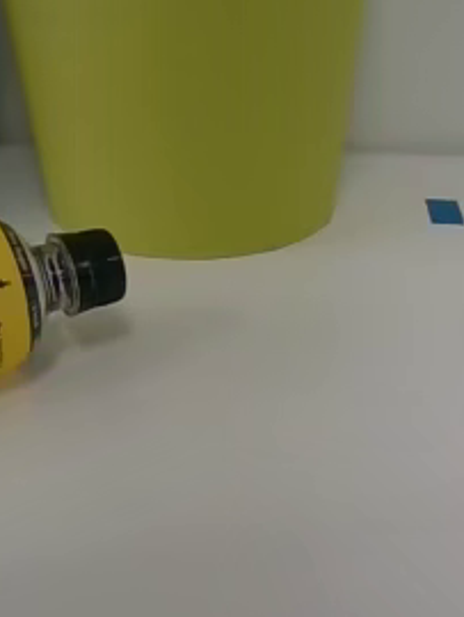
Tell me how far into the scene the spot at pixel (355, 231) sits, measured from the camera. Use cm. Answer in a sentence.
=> In this image, the depth of the spot at pixel (355, 231) is roughly 48.6 centimeters.
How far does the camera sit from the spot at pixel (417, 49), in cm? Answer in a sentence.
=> Relative to the camera, the spot at pixel (417, 49) sits at a depth of 58.2 centimeters.
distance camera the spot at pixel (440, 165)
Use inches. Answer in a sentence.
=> The distance between the lens and the spot at pixel (440, 165) is 23.0 inches.
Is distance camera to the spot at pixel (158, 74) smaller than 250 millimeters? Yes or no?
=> No
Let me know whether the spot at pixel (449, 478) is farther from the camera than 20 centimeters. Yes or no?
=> Yes
